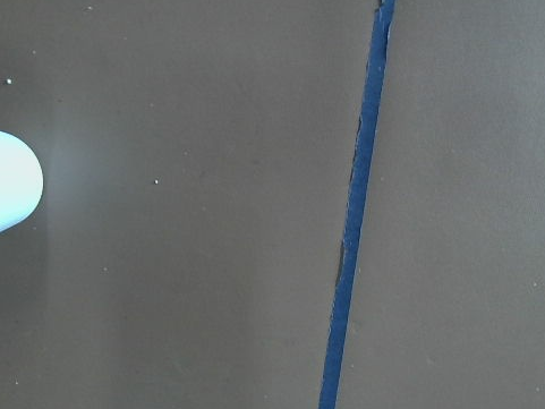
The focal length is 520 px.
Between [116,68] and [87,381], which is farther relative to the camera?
[87,381]

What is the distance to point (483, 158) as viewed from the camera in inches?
11.58

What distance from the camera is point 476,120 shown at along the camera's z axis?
292 millimetres

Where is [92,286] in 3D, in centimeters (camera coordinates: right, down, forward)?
(-11.1, 5.0, 32.6)

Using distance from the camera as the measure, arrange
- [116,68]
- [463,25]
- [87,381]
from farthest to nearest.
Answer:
[87,381] → [116,68] → [463,25]

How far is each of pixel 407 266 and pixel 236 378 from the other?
4.92 inches

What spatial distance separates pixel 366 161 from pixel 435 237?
0.06 meters

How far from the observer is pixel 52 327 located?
1.087 ft

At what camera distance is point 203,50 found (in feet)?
1.00

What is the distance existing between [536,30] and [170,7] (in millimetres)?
205

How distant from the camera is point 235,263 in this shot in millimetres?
315

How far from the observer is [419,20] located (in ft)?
0.95

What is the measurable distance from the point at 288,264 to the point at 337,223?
3.8 centimetres

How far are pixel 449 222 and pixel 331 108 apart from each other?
3.74 inches

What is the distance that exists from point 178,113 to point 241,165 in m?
0.05

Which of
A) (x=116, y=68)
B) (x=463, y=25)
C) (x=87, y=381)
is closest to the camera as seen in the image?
(x=463, y=25)

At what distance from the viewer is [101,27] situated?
0.31 m

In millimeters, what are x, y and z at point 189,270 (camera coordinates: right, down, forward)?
(-50, 40, 319)

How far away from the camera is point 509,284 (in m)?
0.30

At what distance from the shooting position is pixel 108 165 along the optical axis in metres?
0.32

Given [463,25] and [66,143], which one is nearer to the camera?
[463,25]

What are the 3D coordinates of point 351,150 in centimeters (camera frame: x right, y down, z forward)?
(4.6, -3.1, 30.1)

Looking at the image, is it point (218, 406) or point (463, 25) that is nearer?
point (463, 25)
